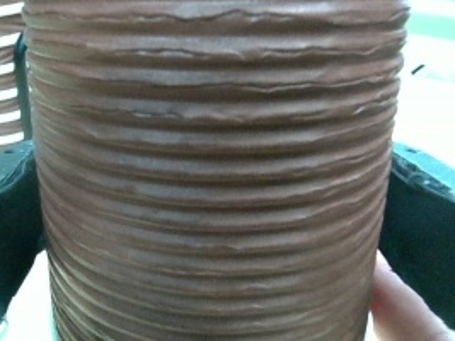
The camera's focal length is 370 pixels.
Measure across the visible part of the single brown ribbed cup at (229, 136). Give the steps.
Real size: about 6.0 cm
Opposite edges: (36, 136), (391, 136)
Apparent size = 391 - 36 = 355 px
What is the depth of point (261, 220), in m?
0.054
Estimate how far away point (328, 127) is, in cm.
5.3
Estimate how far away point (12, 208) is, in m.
0.072
